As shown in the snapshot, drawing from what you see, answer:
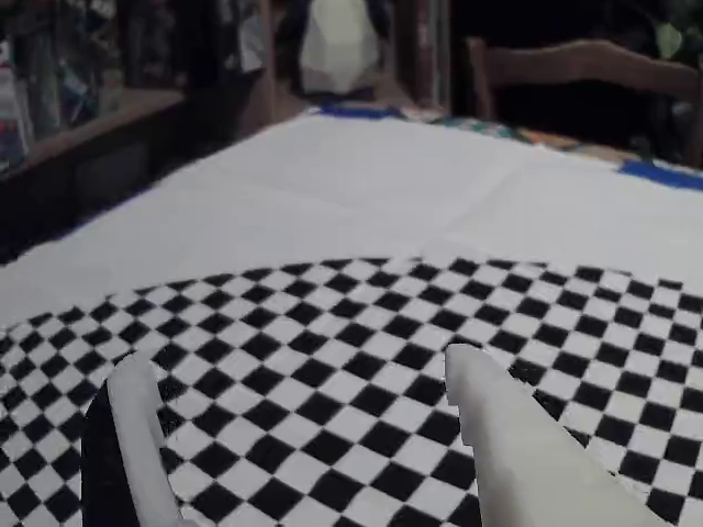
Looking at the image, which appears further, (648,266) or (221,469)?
(648,266)

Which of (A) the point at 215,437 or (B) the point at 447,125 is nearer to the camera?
(A) the point at 215,437

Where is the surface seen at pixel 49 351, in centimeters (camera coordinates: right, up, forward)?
(-23.2, -6.2, 33.8)

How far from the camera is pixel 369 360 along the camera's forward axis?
0.34m

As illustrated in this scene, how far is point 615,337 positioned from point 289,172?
1.192 feet

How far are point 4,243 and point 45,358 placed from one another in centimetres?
86.5

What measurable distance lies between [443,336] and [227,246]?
0.649 ft

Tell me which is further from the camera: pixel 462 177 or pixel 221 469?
pixel 462 177

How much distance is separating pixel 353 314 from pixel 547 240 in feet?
0.56

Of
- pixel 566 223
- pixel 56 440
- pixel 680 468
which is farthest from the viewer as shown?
pixel 566 223

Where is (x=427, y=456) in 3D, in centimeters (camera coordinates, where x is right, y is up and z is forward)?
(1.6, -9.3, 27.3)

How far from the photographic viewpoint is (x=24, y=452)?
25.8 cm

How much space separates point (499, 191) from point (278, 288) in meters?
0.23

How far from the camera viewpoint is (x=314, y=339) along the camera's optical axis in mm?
355

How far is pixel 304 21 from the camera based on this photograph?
1.29 m

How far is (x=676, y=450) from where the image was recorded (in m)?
0.26

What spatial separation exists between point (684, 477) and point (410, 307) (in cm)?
20.5

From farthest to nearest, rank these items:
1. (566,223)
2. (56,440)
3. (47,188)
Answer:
(47,188) > (566,223) > (56,440)

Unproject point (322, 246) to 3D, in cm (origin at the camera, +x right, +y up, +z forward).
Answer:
(-5.5, 1.0, 45.4)

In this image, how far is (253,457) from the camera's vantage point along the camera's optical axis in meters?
0.27

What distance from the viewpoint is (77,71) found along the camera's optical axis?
0.88m

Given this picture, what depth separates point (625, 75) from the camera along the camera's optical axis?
30.50 inches

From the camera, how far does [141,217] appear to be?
0.51 m
